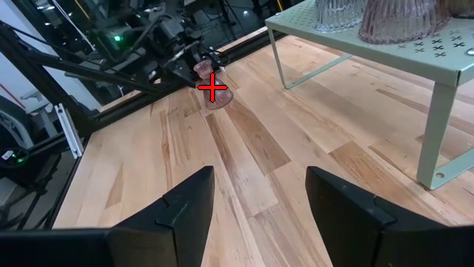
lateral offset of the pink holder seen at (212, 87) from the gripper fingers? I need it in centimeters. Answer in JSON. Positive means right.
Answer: {"right_cm": -7}
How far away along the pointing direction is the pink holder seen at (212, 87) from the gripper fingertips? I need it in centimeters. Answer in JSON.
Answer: {"answer_cm": 43}
